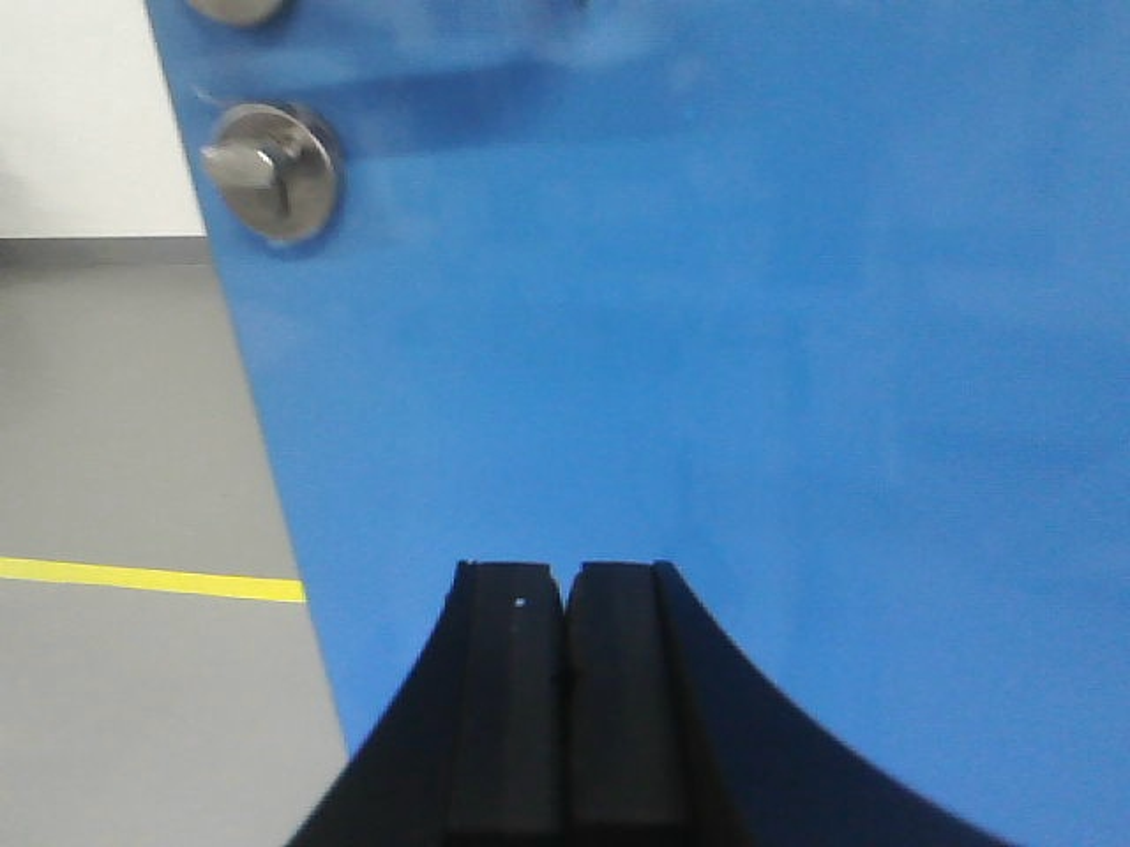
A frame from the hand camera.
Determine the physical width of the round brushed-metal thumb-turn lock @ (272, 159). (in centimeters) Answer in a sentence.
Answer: The estimated width of the round brushed-metal thumb-turn lock @ (272, 159) is 4.6 cm.
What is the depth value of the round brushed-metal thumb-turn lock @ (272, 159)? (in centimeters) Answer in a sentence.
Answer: The camera is separated from the round brushed-metal thumb-turn lock @ (272, 159) by 32.0 cm.
